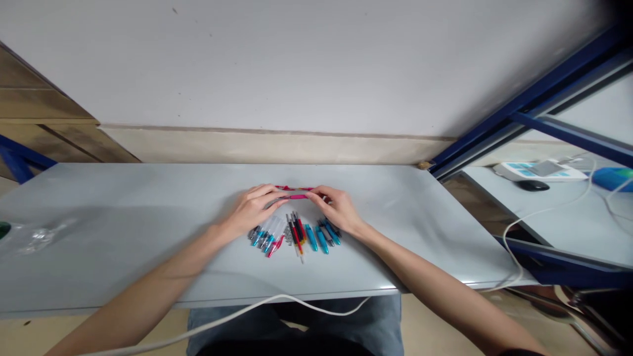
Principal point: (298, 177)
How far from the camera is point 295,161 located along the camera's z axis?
473mm

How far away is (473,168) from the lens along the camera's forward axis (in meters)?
0.566

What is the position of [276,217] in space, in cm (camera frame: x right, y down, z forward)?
(-4.9, 11.7, 34.9)

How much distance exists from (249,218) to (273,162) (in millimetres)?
249

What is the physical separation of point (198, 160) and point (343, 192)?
0.414 meters

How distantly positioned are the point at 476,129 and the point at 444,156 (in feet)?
0.346

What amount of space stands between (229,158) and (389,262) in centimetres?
47.3

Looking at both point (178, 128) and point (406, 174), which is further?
point (406, 174)

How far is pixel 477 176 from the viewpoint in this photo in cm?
55.7

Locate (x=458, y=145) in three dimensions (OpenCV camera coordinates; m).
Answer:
(0.438, -0.117, 0.429)

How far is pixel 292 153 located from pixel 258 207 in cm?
24.3

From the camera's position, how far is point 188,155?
437 millimetres

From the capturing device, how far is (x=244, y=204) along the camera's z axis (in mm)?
273

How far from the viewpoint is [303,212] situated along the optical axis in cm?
35.9

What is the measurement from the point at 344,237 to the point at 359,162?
30.0 cm

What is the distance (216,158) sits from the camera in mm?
445

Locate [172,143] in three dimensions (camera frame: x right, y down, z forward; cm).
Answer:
(-32.7, -11.7, 40.8)

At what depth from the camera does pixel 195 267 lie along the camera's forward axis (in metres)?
0.243

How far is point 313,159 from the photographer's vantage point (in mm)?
472
